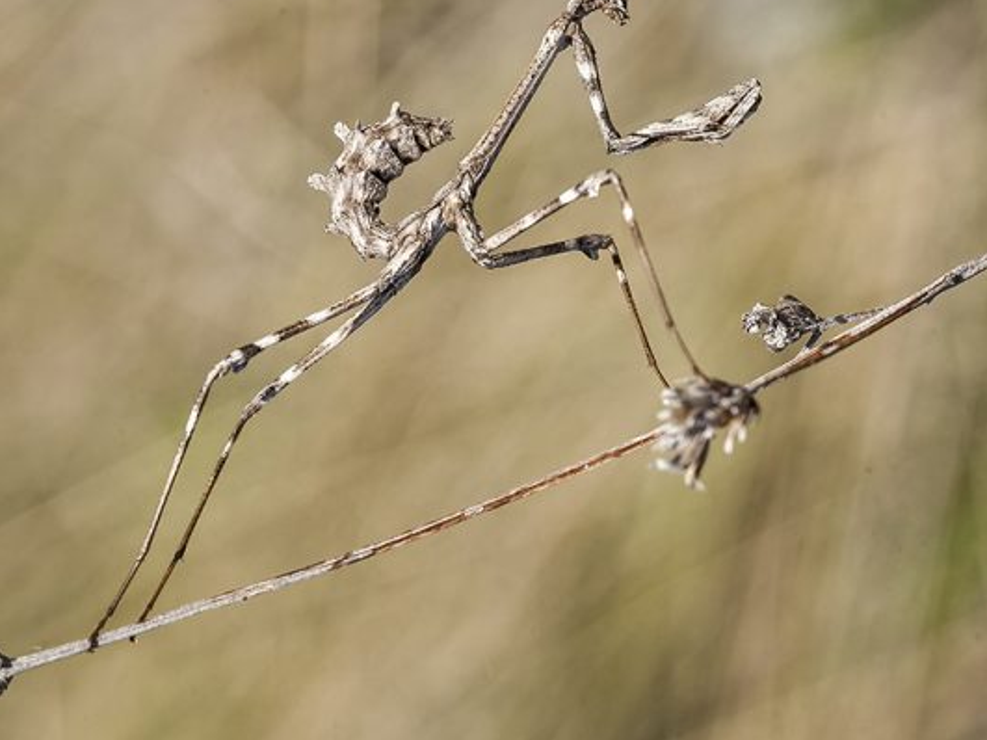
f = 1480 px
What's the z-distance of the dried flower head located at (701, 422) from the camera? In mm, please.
97

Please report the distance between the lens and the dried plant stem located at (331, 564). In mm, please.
101

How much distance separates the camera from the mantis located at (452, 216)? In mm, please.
126

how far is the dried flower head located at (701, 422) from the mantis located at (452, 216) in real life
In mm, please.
35

